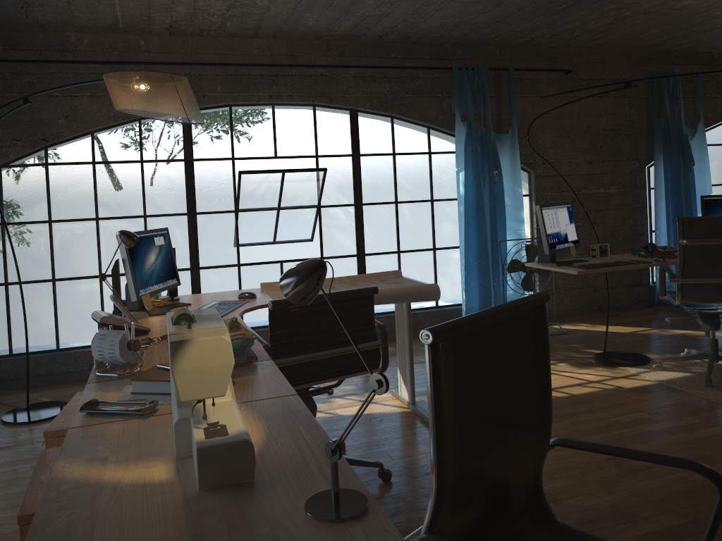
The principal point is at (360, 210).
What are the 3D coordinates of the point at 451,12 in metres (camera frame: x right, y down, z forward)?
(0.65, -1.41, 4.45)

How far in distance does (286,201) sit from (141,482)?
16.7 metres

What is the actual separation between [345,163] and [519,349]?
1689cm

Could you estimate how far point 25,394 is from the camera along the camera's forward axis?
13.9ft

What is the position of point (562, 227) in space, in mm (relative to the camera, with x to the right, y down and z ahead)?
(1311, 116, 4054)

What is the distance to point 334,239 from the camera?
1695cm

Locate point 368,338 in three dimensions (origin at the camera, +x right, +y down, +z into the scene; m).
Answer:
(0.03, 0.54, 2.63)

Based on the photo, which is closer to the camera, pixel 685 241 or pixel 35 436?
pixel 35 436

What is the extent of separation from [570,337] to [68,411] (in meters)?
4.01

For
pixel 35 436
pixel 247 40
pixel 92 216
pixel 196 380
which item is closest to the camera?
pixel 196 380

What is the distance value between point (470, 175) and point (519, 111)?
0.84m

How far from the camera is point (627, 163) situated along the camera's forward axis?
601 cm

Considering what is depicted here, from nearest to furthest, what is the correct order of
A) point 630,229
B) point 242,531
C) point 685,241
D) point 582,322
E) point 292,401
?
point 242,531 < point 292,401 < point 685,241 < point 582,322 < point 630,229

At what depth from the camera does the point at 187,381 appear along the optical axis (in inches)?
45.1

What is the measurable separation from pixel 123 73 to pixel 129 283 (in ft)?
3.09

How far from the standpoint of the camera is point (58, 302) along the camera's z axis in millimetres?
18633

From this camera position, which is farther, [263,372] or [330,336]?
[330,336]

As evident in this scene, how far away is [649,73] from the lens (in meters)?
6.09

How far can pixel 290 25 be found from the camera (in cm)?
457

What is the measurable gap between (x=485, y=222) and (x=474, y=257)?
12.5 inches

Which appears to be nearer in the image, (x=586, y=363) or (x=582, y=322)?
(x=586, y=363)

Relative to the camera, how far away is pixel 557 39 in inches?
214

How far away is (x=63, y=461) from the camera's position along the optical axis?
1258 millimetres
